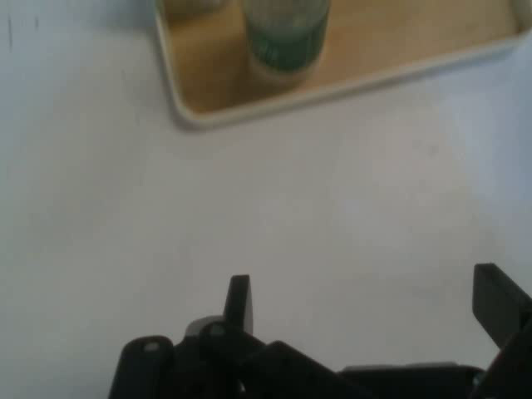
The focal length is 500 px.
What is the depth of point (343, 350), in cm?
37.5
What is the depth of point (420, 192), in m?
0.393
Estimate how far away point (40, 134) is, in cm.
41.0
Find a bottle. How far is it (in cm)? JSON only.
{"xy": [285, 29], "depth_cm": 33.6}
